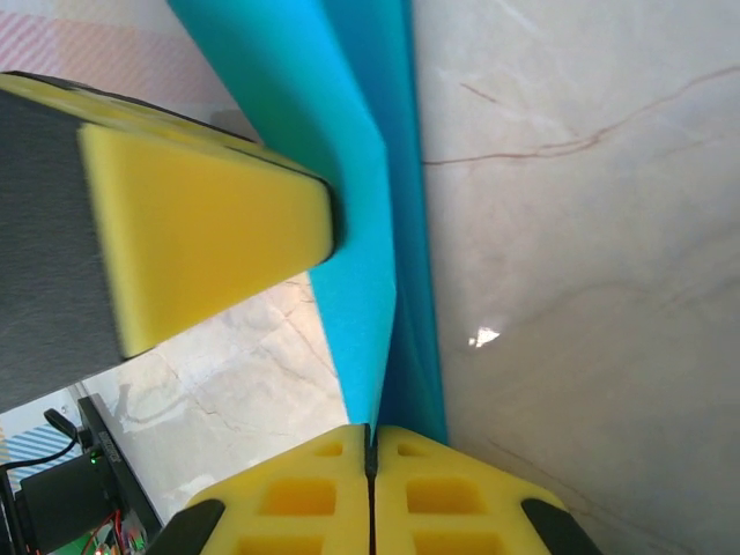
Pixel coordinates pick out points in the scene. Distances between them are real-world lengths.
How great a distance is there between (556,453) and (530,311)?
0.074ft

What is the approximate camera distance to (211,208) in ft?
0.232

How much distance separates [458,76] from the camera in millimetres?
68

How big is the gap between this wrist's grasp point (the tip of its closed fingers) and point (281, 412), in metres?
0.052

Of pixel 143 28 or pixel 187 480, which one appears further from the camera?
pixel 187 480

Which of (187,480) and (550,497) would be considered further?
(187,480)

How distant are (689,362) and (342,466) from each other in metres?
0.051

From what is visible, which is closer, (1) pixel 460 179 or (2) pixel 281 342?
(1) pixel 460 179

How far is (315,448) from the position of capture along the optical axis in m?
0.079

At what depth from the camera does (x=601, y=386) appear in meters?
0.062

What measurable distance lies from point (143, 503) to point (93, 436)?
0.119 meters

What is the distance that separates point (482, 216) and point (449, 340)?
2.3cm

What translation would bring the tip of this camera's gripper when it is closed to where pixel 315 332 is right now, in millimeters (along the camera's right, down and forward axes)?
(-14, -22, 21)

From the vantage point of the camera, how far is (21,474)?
369 mm

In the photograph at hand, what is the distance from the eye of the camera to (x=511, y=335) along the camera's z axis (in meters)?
0.071

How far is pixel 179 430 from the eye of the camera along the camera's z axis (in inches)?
8.94

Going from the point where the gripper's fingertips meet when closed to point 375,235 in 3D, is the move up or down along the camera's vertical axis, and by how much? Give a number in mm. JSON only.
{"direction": "up", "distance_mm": 43}

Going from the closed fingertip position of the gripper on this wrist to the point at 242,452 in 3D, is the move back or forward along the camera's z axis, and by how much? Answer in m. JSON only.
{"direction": "forward", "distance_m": 0.076}

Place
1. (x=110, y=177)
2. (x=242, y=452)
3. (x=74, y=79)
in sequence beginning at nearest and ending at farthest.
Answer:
1. (x=110, y=177)
2. (x=242, y=452)
3. (x=74, y=79)

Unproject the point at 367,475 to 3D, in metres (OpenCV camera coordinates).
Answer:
(0.000, 0.031, 0.072)

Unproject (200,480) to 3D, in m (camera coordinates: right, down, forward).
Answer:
(-0.080, 0.098, 0.219)

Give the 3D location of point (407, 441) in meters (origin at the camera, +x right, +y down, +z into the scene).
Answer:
(0.008, 0.029, 0.081)

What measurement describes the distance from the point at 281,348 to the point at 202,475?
0.125m

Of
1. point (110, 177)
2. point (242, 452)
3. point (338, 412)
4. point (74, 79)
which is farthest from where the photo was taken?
point (74, 79)

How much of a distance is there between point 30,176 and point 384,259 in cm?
5.4

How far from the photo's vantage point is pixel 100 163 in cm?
6.2

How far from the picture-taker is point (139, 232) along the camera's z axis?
66mm
